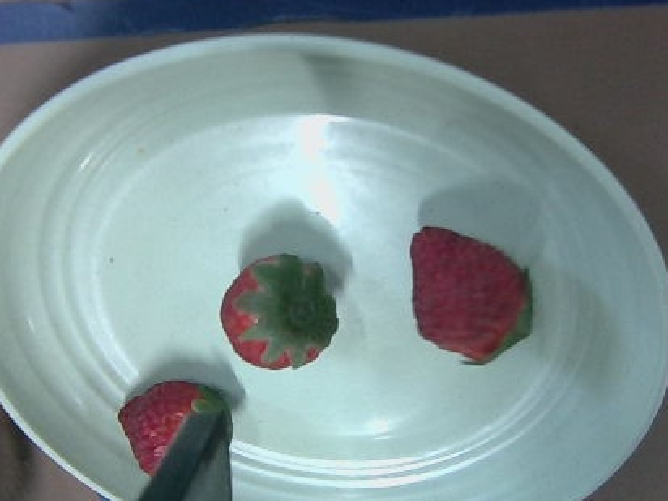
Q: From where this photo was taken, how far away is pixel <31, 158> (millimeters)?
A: 187 mm
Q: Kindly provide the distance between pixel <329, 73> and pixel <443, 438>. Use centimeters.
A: 13.9 cm
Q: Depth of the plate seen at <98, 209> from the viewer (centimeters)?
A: 21.0 cm
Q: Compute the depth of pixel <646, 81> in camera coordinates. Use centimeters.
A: 17.6 cm
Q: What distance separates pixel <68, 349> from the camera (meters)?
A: 0.241 m
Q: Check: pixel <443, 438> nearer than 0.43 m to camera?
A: yes
